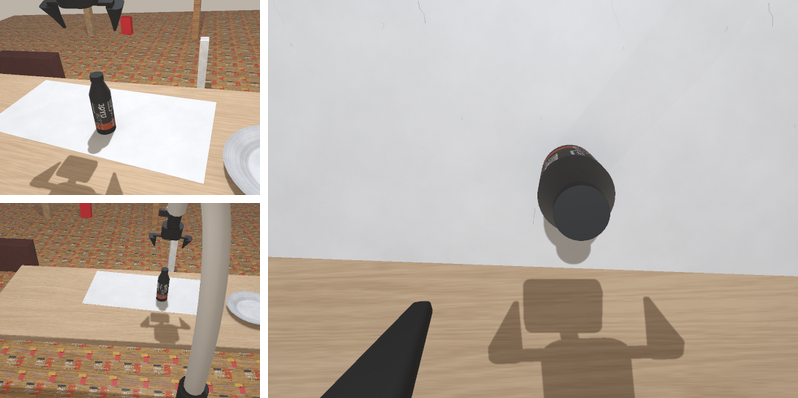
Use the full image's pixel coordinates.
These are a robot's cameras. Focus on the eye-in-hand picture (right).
Distance of the point at [377, 336] from the lens, in metres? Digits only. -> 0.396
Need to know the nearer one: the bottle at pixel [576, 199] or the point at [455, 181]. -> bottle at pixel [576, 199]
Please tell me whether the point at [544, 178] or the point at [695, 388] is farther from the camera. -> point at [695, 388]
What's the camera's distance to the point at [735, 227], in metres? Digits only. -> 0.353
What's the as-the-crow-flies distance from the bottle at pixel [576, 199] to the point at [735, 227], in metres? Digits only. -> 0.224
Where along the depth axis is the point at [772, 54], counting from the camera, in metres? Digits only. -> 0.322
Let me check the distance from the point at [455, 181] to the point at [377, 336]. Measure in metres. Digits only. -> 0.184
